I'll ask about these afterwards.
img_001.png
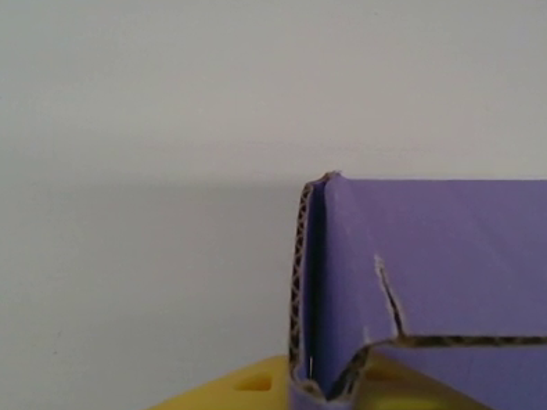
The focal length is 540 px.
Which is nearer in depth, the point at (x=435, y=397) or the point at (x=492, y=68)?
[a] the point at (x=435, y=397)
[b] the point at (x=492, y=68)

a

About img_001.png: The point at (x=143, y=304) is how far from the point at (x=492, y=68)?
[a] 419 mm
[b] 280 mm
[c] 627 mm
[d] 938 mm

b

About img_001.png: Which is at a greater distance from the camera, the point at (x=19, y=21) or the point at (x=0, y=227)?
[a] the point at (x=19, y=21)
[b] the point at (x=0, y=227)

a

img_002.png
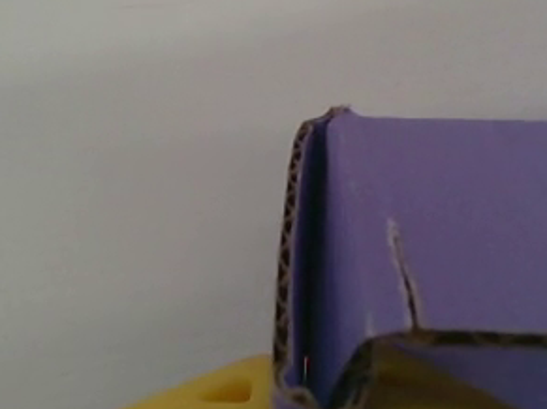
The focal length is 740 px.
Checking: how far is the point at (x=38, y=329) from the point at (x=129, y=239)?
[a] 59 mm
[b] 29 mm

b

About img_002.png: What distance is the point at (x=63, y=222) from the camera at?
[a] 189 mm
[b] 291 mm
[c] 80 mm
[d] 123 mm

a

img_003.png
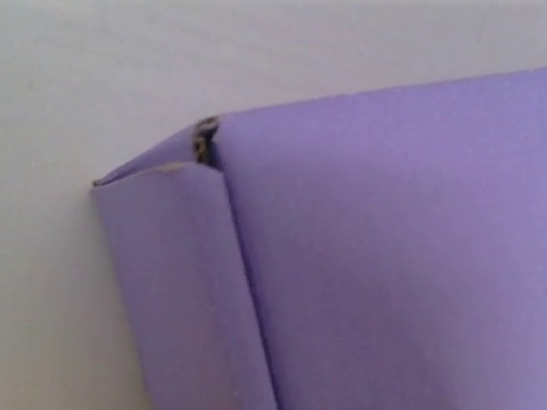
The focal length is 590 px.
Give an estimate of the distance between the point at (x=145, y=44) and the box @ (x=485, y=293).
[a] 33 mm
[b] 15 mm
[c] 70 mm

c

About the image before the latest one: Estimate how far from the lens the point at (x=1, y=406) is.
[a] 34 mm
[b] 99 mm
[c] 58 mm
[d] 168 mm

d

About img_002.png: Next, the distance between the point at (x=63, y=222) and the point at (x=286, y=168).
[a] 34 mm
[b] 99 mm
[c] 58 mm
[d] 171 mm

c

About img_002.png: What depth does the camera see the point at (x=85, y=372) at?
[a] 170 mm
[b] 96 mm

a

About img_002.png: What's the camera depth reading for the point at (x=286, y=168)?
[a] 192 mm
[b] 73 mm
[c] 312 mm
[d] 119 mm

a

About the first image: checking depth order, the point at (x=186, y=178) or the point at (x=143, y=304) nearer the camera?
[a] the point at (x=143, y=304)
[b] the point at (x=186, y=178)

a

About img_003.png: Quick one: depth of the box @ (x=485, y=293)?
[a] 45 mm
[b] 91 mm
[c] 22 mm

b

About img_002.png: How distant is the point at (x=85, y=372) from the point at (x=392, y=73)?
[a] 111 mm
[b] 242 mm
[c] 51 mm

a

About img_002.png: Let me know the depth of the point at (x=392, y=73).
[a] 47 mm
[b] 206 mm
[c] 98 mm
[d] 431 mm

b

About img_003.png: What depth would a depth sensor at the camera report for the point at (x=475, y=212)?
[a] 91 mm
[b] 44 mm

a

